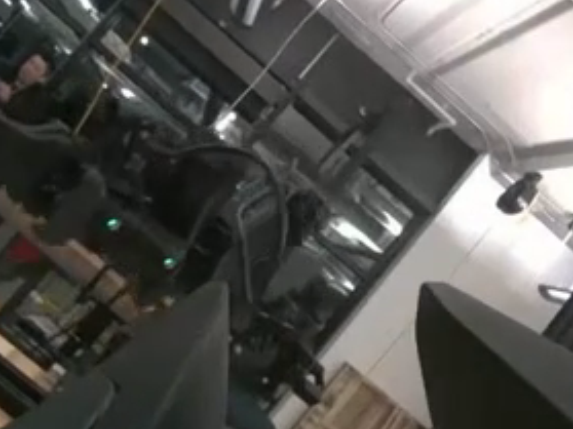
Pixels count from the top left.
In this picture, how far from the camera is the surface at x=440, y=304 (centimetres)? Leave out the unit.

9.7

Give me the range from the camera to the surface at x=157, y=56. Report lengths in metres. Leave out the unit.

4.495

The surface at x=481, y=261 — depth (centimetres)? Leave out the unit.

463.2

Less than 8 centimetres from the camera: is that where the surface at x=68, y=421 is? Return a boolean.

true

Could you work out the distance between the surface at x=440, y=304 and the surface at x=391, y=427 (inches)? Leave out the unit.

192.8

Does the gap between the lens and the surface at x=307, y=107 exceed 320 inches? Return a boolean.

false

